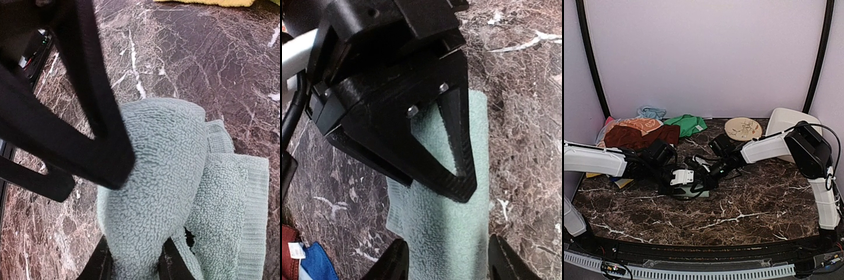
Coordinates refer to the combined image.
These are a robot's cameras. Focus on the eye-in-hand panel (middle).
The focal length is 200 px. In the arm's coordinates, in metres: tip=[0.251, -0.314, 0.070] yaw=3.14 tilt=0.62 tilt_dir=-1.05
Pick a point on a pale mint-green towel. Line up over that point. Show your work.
Pale mint-green towel: at (440, 233)
Going straight down, the gripper lands at: (454, 239)
Gap right in the picture ~ -0.008 m
Gap up in the picture ~ 0.004 m
Picture right, in the arm's axes = (cos(yaw), sin(yaw)) = (cos(3.14), sin(3.14)) = (-1.000, 0.002)
Picture up, in the arm's axes = (-sin(yaw), cos(yaw)) = (-0.002, -1.000)
Move = gap right * picture right + gap up * picture up = -0.008 * (-1.000, 0.002) + 0.004 * (-0.002, -1.000) = (0.008, -0.004) m
New position = tip + move = (0.251, -0.314) + (0.008, -0.004) = (0.259, -0.318) m
Length of the move = sqrt(0.008**2 + (-0.004)**2) = 0.009 m
Already lined up (within 0.02 m)? 0.009 < 0.02, so yes
